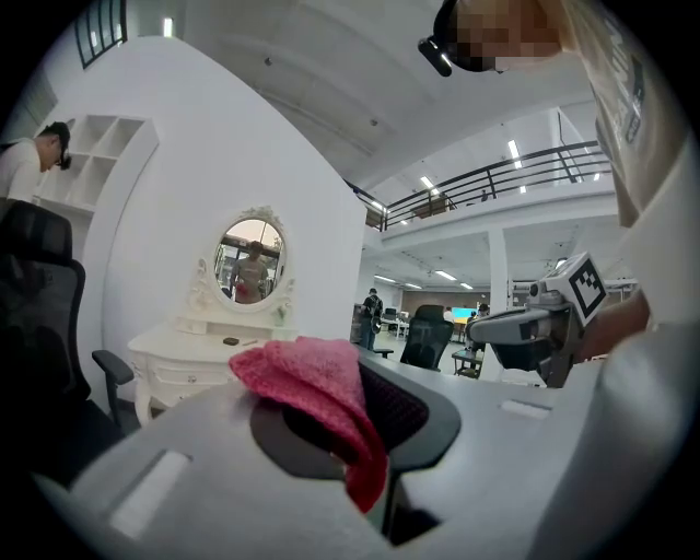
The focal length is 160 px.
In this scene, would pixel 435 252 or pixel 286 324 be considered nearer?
pixel 286 324

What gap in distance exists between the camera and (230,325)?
81.4 cm

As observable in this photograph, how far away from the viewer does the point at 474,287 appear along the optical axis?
18.421ft

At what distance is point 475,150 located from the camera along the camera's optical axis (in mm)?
3377

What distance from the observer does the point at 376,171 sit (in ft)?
15.780

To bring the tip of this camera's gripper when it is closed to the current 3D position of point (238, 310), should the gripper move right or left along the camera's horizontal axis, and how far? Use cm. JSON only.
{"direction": "left", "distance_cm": 71.6}

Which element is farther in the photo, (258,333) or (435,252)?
(435,252)

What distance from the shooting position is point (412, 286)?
6104 millimetres

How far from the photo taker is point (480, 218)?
2.176 metres

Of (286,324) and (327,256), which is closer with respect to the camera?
(286,324)

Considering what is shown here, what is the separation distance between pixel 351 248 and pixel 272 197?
813mm

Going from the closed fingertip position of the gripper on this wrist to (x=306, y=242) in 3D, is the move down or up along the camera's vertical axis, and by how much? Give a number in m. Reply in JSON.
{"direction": "up", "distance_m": 0.321}

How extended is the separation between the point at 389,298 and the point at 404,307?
32.35 inches

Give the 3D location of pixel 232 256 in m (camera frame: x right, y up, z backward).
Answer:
(-0.771, 0.130, -0.951)

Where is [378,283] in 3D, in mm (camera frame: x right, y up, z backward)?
(1108, -286, -6036)

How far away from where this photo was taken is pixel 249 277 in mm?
1017

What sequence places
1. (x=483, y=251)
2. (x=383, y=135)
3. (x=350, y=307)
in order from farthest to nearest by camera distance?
(x=383, y=135)
(x=483, y=251)
(x=350, y=307)

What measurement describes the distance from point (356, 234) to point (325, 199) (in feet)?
1.452

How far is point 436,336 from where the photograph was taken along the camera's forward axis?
1458 mm

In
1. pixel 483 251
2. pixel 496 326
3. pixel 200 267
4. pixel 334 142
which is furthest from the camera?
pixel 334 142

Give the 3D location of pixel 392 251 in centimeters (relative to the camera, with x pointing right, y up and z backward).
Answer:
(107.8, 63.3, -402.5)

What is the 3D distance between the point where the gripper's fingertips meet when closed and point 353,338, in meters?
4.901

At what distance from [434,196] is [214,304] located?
4047 millimetres

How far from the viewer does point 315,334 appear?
4.192ft

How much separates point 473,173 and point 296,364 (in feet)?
13.053

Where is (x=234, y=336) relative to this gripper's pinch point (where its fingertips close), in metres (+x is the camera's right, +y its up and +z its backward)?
(-0.681, -0.301, -0.712)

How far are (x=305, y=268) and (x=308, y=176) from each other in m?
0.808
